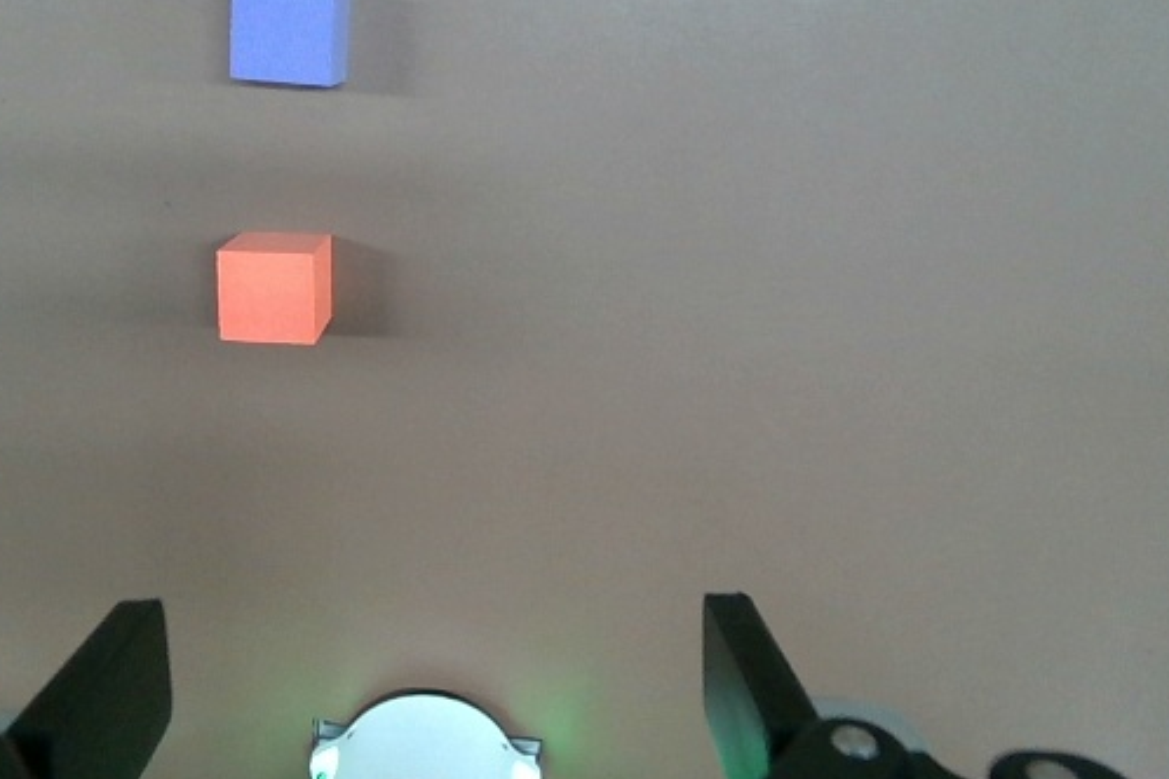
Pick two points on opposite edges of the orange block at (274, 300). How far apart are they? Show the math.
Real size ≈ 7.1 cm
Edge pixels: (274, 233), (274, 341)
Size in pixels = 341 - 233 = 108 px
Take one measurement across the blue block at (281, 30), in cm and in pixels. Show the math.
Real size ≈ 6.7 cm
Edge pixels: (230, 28), (345, 34)
Size in pixels = √((345 - 230)² + (34 - 28)²) = 115 px
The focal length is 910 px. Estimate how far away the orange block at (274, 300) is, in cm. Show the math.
Distance from the camera = focal length · real size / size in pixels = 910 · 7.1 / 108 = 59.8 cm
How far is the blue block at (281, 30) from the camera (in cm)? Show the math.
Distance from the camera = focal length · real size / size in pixels = 910 · 6.7 / 115 = 53.0 cm
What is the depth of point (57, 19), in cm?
59.0
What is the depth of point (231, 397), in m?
0.664
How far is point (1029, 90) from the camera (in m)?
0.595
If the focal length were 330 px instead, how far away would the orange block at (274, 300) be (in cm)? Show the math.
Distance from the camera = focal length · real size / size in pixels = 330 · 7.1 / 108 = 21.7 cm
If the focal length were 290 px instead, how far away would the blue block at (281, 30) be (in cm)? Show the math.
Distance from the camera = focal length · real size / size in pixels = 290 · 6.7 / 115 = 16.9 cm
